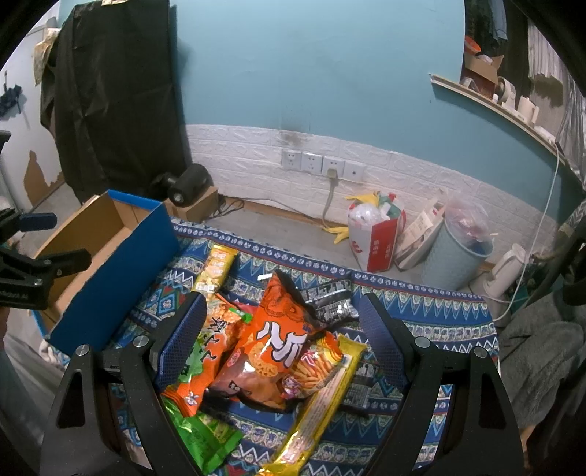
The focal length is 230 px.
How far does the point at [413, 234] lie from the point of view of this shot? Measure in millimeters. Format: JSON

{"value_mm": 771}

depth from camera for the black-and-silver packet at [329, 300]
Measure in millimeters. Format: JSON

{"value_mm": 311}

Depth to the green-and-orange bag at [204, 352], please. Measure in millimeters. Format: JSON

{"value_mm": 219}

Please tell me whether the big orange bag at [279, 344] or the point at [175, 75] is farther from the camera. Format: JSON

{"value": "point at [175, 75]"}

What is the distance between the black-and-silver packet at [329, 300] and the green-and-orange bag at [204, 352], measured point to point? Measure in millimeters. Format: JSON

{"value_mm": 183}

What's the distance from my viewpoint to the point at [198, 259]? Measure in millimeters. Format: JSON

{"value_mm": 384}

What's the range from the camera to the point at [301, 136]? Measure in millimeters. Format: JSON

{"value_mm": 805}

